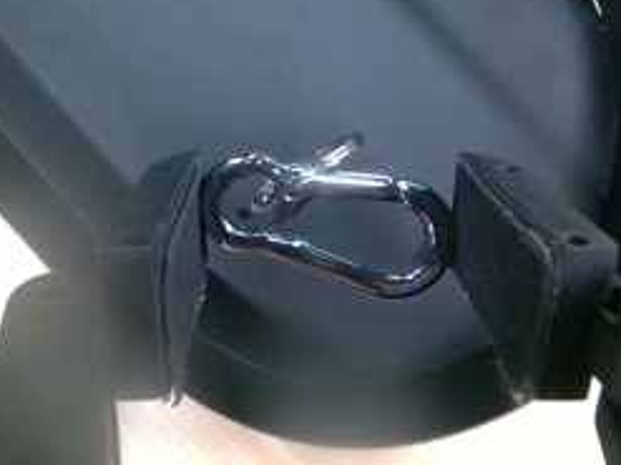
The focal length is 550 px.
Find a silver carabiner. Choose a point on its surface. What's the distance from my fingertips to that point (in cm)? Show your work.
Where the fingertips would meet: pixel (323, 194), depth ≈ 11.2 cm
Silver carabiner: pixel (302, 182), depth ≈ 9.4 cm
Ahead = object depth − fingertip depth = 9.4 − 11.2 = -1.8 cm
Right of the fingertips ≈ -0.5 cm
Down from the fingertips ≈ -0.3 cm
Total distance = √(ahead² + right² + down²) = √((-1.8)² + (-0.5)² + (-0.3)²) = 1.9 cm
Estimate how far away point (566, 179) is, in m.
0.15
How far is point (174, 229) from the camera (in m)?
0.08
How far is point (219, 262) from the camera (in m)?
0.16
